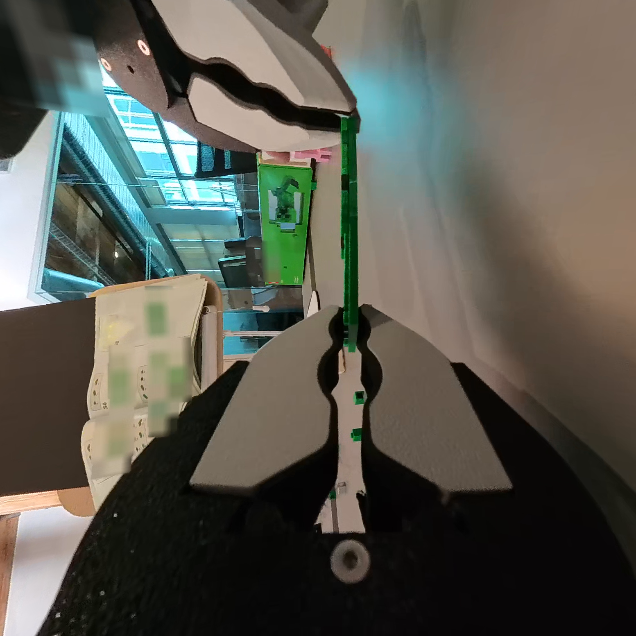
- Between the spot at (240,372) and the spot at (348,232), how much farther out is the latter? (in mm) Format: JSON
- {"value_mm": 31}
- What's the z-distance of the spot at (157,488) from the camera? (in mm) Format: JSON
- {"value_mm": 65}
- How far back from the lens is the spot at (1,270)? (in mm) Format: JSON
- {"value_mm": 2655}
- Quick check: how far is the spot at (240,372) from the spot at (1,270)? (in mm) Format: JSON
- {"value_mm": 3436}
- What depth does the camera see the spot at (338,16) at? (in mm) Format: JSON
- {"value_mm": 308}
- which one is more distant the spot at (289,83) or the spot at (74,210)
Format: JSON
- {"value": "spot at (74,210)"}
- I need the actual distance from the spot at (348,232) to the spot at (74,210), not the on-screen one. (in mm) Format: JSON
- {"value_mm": 5397}
